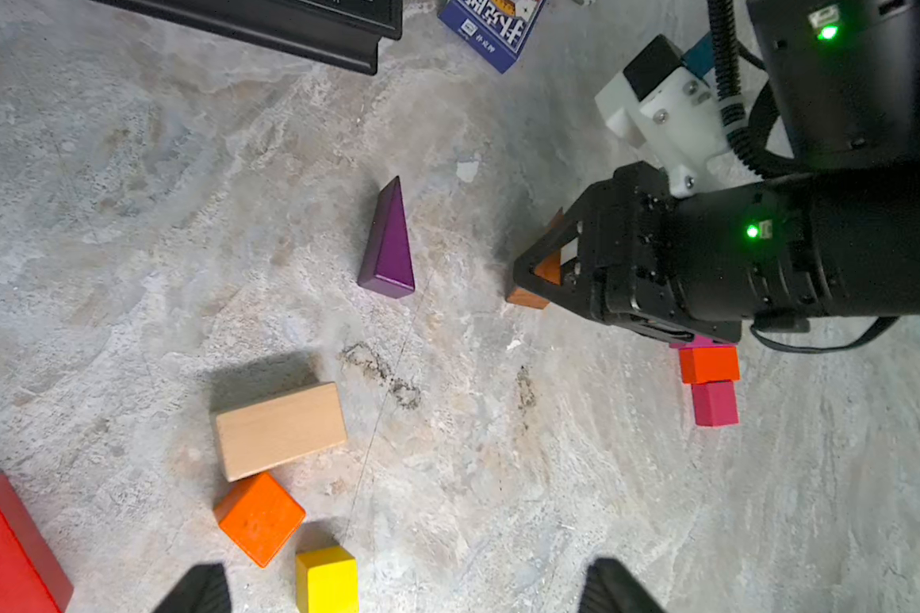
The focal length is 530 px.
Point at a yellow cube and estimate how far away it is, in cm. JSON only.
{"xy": [324, 571], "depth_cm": 25.4}
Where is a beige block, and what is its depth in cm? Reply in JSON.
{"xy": [281, 428], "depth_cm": 25.2}
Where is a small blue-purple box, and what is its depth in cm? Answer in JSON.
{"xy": [493, 5], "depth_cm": 35.7}
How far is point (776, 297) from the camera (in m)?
0.216
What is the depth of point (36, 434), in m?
0.237
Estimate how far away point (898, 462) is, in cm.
50.5
